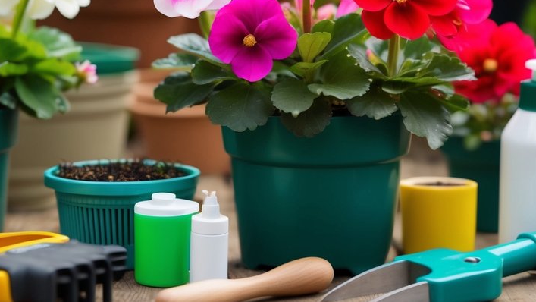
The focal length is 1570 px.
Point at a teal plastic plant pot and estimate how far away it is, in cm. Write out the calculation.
Position in the image: (318, 190)
Opposite edges: (236, 206), (397, 177)
Span in the image = √((397 − 236)² + (206 − 177)²) = 164 px
Physical span ≈ 11.7 cm
Depth = focal length × physical span ÷ span in the image = 1570 × 11.7 ÷ 164 = 112.0 cm
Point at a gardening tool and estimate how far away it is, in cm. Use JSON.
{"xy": [492, 262], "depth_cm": 107.1}
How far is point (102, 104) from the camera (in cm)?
139.5
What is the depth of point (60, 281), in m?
1.004
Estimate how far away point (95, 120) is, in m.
1.397
